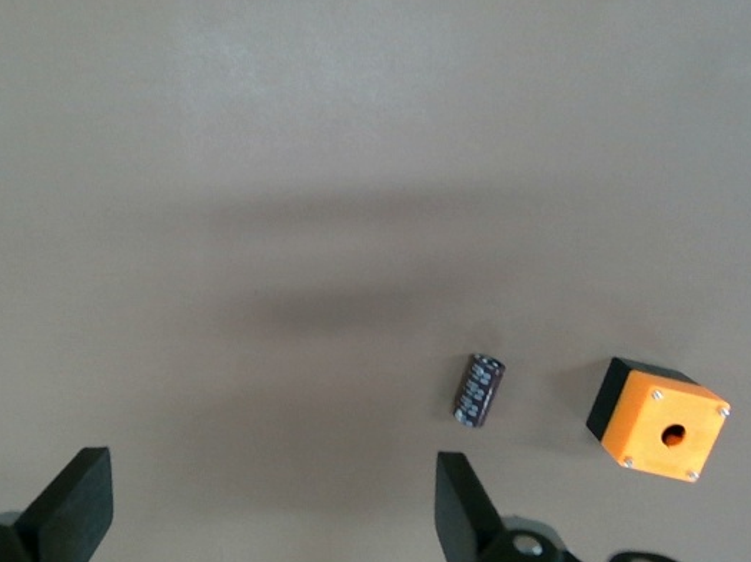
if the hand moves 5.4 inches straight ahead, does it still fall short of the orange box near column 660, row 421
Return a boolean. true
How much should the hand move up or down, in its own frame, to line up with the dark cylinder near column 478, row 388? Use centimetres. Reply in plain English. For the arm to point straight at the dark cylinder near column 478, row 388, its up/down shift in the gripper's frame is 9.1 centimetres down.
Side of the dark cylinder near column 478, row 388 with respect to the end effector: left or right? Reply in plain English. Relative to my fingers, the dark cylinder near column 478, row 388 is on my right.
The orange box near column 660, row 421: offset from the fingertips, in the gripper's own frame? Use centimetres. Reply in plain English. The hand-frame displacement from the fingertips to the orange box near column 660, row 421 is 30.7 centimetres right, 10.9 centimetres down and 28.9 centimetres forward.
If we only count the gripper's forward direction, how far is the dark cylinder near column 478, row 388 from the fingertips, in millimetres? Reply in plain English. In the gripper's forward direction, the gap from the tips to the dark cylinder near column 478, row 388 measures 325 millimetres.
